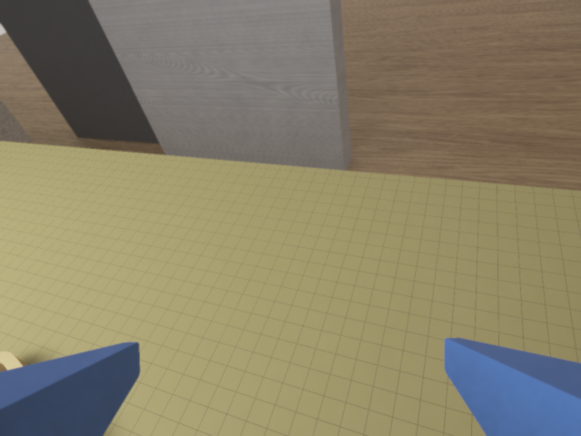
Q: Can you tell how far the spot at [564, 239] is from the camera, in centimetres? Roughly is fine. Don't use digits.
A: Twenty-six centimetres
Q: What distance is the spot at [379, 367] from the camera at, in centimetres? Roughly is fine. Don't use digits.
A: Twenty-two centimetres
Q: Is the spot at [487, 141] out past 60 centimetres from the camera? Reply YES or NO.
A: YES
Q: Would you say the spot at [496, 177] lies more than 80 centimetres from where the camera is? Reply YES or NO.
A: YES
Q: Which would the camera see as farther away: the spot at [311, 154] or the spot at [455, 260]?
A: The spot at [311, 154]
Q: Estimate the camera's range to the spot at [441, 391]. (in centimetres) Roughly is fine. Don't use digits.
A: Twenty-one centimetres
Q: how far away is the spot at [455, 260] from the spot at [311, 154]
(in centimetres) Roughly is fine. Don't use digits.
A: One hundred twenty-two centimetres
